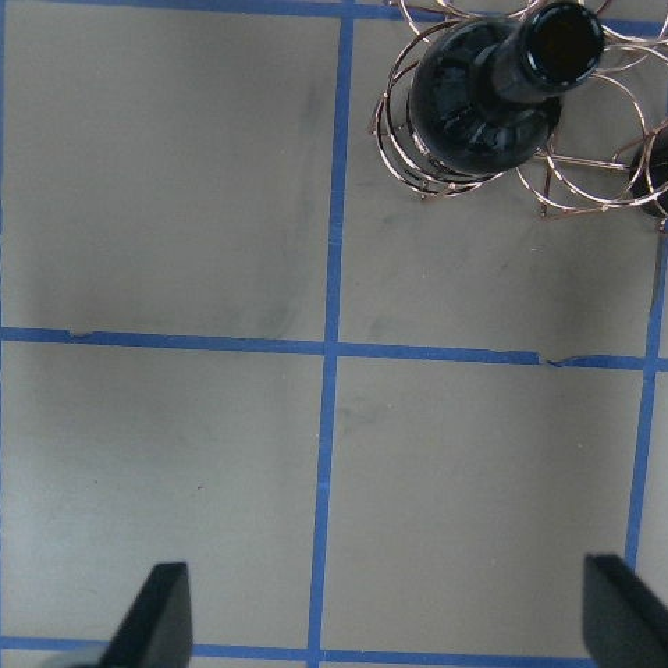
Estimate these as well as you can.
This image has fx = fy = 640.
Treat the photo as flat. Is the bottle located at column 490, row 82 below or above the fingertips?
Above

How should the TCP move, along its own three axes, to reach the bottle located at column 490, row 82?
Right by 0.050 meters / up by 0.150 meters / forward by 0.110 meters

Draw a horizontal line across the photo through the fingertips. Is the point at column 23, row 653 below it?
Yes

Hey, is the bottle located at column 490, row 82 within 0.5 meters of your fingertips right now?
Yes

